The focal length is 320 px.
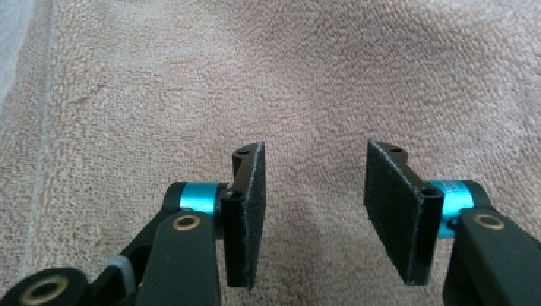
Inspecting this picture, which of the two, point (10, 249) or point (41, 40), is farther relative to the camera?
point (41, 40)

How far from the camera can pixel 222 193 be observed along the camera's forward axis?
7.5 cm

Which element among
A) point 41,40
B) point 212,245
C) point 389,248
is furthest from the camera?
point 41,40

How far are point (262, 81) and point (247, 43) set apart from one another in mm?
29

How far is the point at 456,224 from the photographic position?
0.075 metres

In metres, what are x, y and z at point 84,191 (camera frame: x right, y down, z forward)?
(-0.083, 0.017, 0.144)

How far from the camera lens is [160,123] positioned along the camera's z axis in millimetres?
163

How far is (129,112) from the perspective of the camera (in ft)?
0.545

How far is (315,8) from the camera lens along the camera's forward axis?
0.585 feet

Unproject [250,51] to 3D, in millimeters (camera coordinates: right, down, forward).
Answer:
(-11, -57, 182)

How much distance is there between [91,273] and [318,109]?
11.8 cm

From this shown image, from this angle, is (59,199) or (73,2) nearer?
(59,199)

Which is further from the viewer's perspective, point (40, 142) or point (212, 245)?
point (40, 142)

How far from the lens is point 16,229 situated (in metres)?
0.140

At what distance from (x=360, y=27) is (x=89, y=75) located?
14.9cm

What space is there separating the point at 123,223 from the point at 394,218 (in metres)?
0.108

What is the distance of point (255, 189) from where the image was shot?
8.3 centimetres

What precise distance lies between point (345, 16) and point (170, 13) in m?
0.108

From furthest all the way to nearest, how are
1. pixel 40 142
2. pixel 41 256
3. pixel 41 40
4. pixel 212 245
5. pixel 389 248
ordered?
1. pixel 41 40
2. pixel 40 142
3. pixel 41 256
4. pixel 389 248
5. pixel 212 245

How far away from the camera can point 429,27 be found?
0.529 ft

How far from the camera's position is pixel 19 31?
204mm

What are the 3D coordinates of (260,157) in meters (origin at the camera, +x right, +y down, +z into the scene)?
(-0.003, 0.001, 0.101)

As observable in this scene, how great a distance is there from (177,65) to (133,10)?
6.0 centimetres
